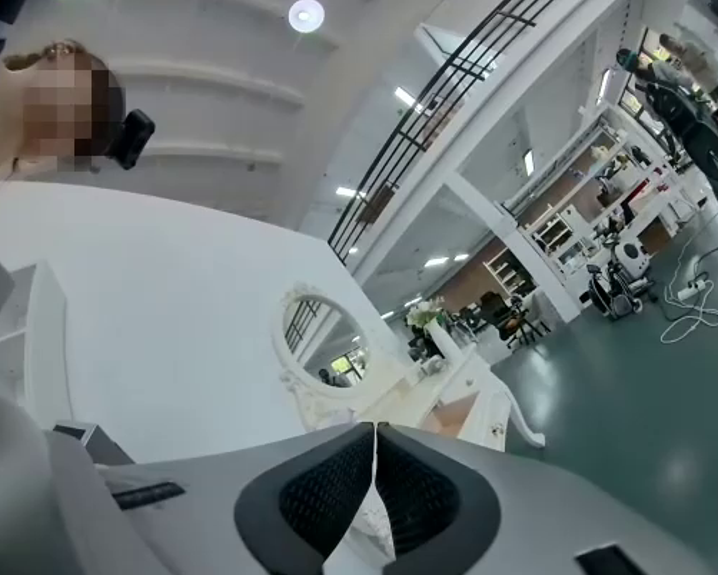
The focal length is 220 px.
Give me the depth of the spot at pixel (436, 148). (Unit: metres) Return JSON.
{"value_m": 2.551}
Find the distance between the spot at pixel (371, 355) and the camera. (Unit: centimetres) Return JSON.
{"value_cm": 117.0}
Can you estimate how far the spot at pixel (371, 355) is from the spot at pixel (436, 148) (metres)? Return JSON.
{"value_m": 2.809}
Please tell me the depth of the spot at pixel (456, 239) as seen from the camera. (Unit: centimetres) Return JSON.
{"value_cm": 501.7}
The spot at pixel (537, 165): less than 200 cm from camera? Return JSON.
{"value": false}
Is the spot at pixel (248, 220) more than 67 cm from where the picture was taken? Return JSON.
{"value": true}
